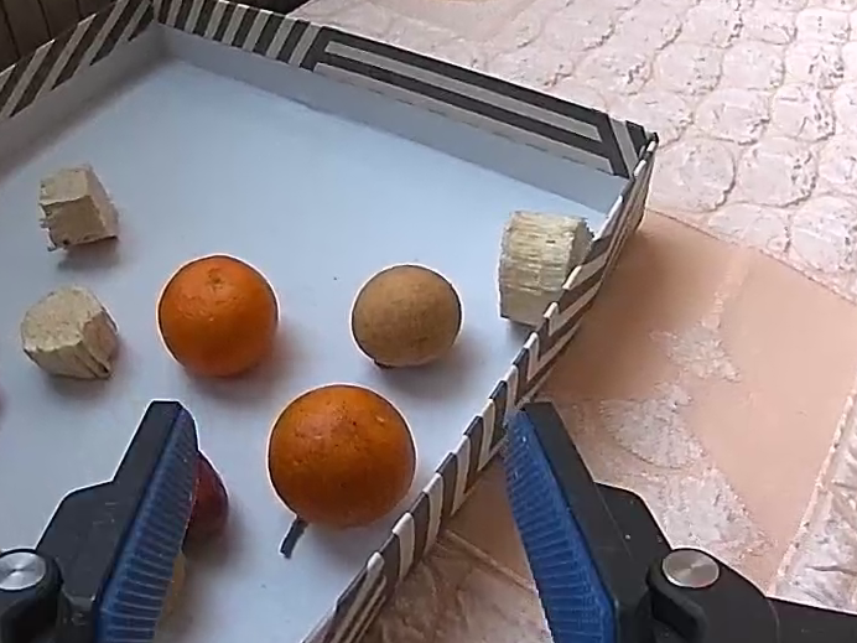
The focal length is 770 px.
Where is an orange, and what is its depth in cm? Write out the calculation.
Location: (219, 309)
Endpoints: (217, 255), (217, 377)
Size in the image = 377 - 255 = 122 px
Physical size ~ 3.2 cm
Depth = focal length * physical size / size in the image = 770 * 3.2 / 122 = 20.2 cm
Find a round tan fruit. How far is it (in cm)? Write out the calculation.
Location: (405, 309)
Endpoints: (351, 316), (461, 316)
Size in the image = 461 - 351 = 110 px
Physical size ~ 2.8 cm
Depth = focal length * physical size / size in the image = 770 * 2.8 / 110 = 19.6 cm
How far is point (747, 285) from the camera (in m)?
0.21
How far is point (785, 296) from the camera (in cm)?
20.4
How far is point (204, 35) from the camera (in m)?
0.31
